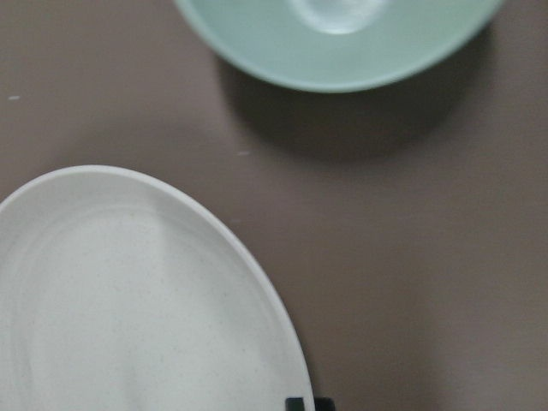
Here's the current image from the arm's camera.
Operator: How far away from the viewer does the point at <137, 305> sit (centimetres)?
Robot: Around 21.4 centimetres
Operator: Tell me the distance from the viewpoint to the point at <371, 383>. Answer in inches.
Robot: Around 8.1 inches
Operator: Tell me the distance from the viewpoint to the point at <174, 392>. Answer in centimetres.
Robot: Around 20.9 centimetres
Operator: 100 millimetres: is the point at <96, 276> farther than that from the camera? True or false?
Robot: True
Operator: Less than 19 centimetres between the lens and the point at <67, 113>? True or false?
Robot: False
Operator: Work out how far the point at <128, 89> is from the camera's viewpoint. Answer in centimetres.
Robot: Around 22.8 centimetres
